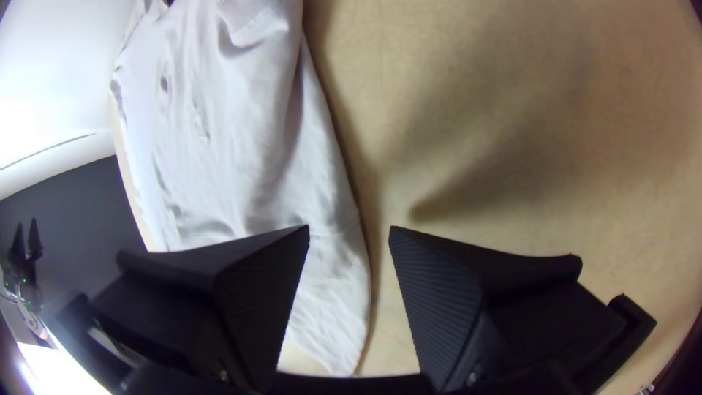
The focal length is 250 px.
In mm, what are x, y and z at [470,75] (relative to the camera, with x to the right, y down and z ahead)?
(47, -36, 86)

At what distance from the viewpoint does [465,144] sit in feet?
0.31

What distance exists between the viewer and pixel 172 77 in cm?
20.1

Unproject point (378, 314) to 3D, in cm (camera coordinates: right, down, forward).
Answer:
(1.9, 9.8, 14.4)

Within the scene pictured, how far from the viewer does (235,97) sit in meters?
0.14

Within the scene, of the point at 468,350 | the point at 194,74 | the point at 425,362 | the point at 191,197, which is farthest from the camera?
the point at 191,197

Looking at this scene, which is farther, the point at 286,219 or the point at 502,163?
the point at 286,219

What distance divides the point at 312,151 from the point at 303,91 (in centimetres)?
3.1

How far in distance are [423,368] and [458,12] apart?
0.13 m

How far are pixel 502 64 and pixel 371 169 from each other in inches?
2.96

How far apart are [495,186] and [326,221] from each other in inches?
3.52

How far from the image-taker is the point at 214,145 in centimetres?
18.1

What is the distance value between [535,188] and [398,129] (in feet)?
0.21

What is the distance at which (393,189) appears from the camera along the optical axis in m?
0.12

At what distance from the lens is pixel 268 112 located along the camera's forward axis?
0.423 ft

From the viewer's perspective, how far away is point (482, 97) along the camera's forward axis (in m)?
0.09

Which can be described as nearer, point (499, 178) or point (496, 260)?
point (496, 260)

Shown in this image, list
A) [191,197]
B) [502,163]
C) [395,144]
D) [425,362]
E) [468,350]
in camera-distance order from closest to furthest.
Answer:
[468,350] → [425,362] → [502,163] → [395,144] → [191,197]

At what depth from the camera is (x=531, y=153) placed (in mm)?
81

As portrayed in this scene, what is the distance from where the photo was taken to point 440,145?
100 millimetres

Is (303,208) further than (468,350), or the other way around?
(303,208)

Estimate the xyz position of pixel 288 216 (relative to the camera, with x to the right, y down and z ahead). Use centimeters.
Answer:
(-3.9, 3.1, 15.4)

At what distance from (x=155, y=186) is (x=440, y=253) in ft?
1.40
